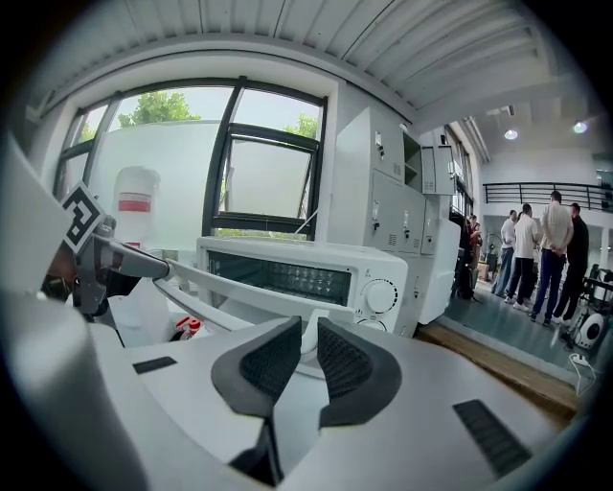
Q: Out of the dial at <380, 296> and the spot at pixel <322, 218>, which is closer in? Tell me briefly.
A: Pretty sure it's the dial at <380, 296>.
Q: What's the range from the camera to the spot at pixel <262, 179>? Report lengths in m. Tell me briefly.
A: 1.29 meters.
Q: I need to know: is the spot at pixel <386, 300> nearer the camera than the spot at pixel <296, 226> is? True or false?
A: True
